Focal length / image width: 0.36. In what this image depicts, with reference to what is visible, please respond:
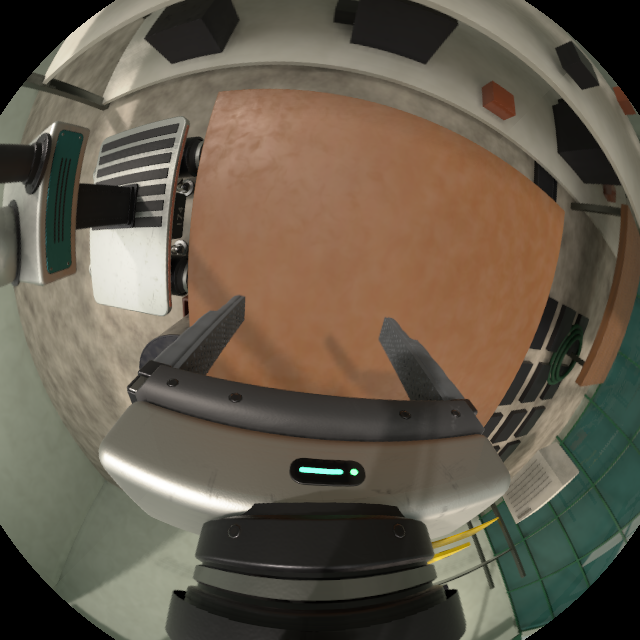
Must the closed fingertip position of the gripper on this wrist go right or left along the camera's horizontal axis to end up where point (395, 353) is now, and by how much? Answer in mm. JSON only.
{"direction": "right", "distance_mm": 64}

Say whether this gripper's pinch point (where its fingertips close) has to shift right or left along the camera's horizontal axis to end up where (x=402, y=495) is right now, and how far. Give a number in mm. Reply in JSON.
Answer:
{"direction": "right", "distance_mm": 26}

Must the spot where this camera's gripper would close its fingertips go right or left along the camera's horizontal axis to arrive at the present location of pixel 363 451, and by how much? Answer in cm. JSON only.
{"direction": "right", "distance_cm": 1.7}

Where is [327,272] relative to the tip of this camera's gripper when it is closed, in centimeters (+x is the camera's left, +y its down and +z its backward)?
(-1.8, -7.8, -17.0)

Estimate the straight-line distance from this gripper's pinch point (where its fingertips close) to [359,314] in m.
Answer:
0.213

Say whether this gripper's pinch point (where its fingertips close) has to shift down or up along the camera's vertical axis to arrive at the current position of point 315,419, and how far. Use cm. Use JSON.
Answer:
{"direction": "down", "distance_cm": 3.2}

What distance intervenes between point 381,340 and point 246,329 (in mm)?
285

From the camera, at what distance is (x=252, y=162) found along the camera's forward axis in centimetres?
30.3

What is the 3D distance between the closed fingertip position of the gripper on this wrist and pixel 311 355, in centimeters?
24.0

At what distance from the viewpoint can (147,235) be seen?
0.445 metres

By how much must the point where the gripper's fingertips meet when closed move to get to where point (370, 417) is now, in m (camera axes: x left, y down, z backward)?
(-0.022, 0.034, 0.138)

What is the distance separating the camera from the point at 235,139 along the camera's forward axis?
0.284 meters

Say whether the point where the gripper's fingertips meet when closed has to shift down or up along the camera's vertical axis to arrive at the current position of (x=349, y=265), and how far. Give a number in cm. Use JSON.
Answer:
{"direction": "up", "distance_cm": 9.0}

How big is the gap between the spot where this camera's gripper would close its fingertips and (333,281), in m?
0.189

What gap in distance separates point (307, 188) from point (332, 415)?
35.2 cm

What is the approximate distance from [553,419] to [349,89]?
179.39 inches

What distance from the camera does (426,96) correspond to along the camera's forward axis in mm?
750

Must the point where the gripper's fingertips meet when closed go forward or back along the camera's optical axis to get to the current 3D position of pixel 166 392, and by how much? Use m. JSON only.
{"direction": "back", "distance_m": 0.147}

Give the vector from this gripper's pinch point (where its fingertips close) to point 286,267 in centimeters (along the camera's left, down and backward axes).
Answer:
(5.1, -8.6, -16.5)

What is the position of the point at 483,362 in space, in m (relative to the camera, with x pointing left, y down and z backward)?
(-0.406, 0.105, -0.461)
